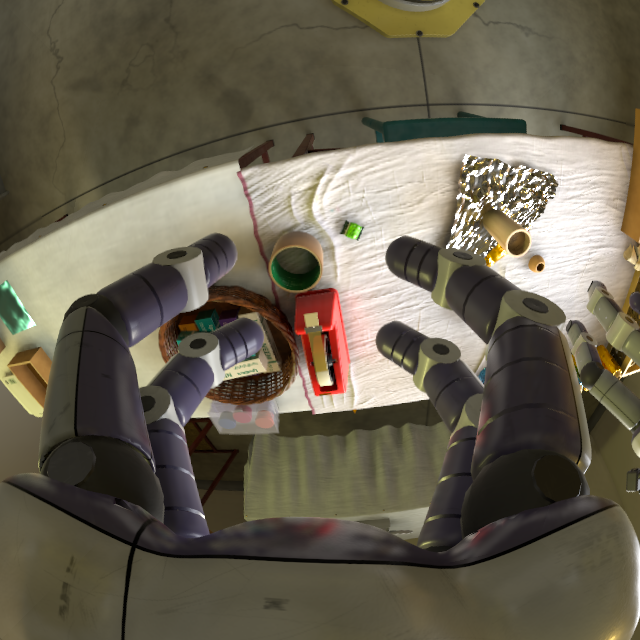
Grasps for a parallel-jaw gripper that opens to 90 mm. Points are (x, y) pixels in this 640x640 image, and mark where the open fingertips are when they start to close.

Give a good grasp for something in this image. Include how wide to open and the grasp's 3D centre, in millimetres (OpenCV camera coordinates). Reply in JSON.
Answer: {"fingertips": [[522, 256], [547, 267]], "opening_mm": 72, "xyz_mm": [416, -112, 524]}

